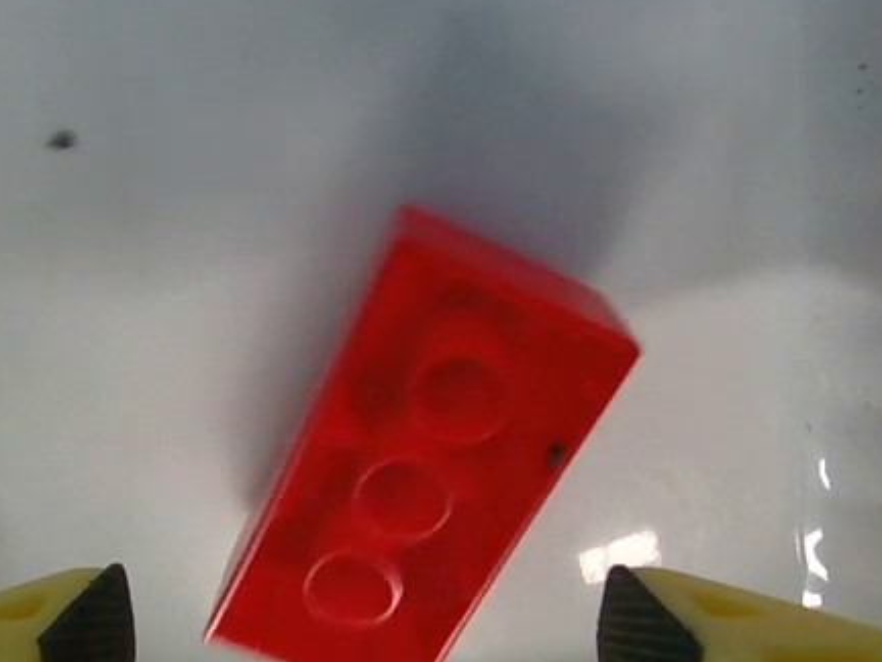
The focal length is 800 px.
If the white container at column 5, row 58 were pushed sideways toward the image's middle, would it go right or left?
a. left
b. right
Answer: b
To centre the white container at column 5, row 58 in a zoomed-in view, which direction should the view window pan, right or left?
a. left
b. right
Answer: a
